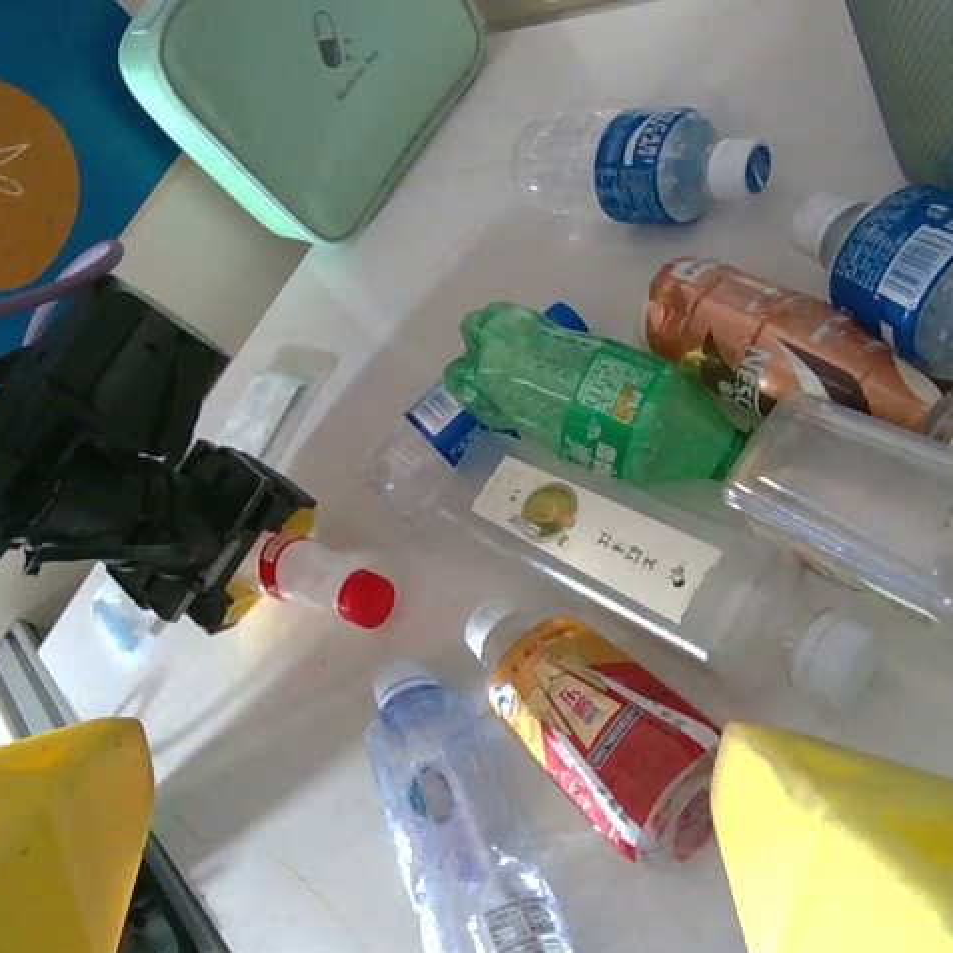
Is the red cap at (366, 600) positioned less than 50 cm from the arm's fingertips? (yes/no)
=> yes
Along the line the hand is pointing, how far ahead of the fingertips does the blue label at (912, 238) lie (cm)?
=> 25.2 cm more.
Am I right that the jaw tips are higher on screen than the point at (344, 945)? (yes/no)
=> Yes.
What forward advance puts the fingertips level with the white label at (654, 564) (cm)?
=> 19.6 cm in the pointing direction.
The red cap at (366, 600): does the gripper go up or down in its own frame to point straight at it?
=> To aim directly at the red cap at (366, 600), the end effector must shift, in its own frame, down.
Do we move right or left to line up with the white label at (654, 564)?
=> That's right.
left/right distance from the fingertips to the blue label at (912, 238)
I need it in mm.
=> Approximately 191 mm to the right.
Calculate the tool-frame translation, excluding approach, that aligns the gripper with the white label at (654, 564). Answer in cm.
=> Move the gripper 8.9 cm to the right and 9.8 cm down.
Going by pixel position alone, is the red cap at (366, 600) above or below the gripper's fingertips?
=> In the picture, the red cap at (366, 600) is above the gripper's fingertips.
